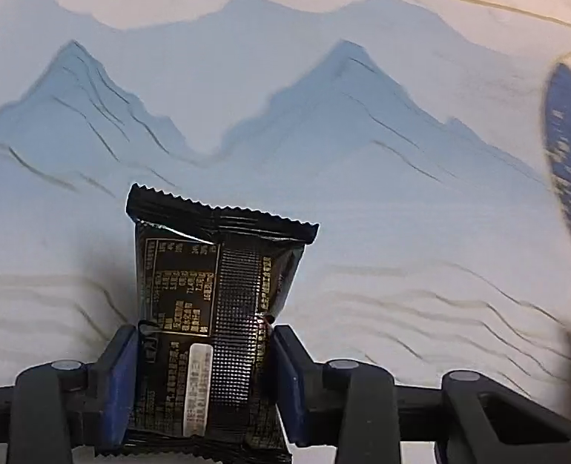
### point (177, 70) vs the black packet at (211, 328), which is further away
point (177, 70)

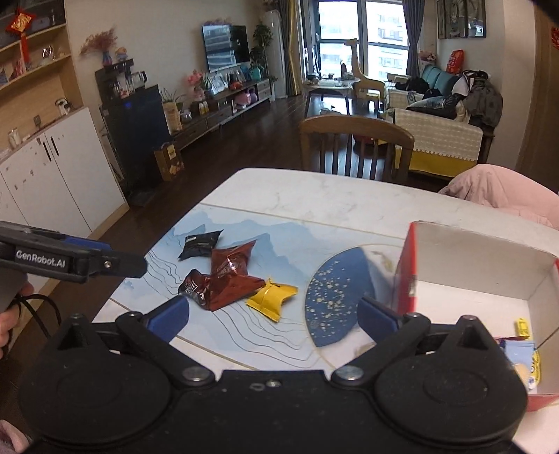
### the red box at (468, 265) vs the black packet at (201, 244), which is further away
black packet

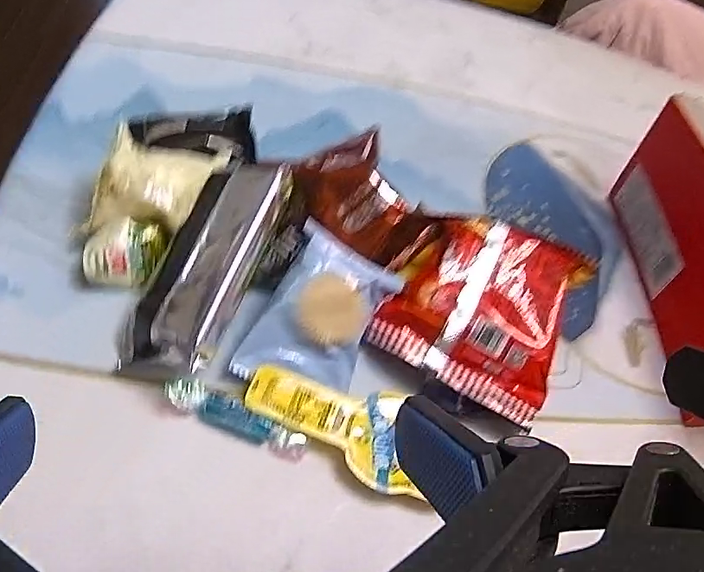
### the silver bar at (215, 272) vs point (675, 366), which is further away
silver bar at (215, 272)

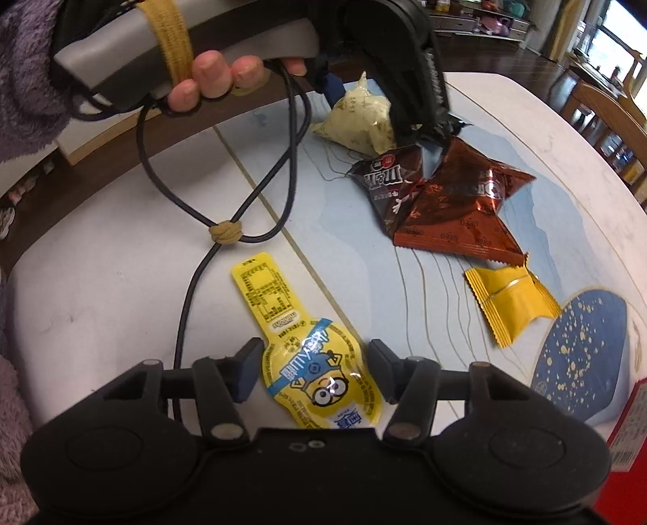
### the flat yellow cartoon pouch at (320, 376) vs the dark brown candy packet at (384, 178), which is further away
dark brown candy packet

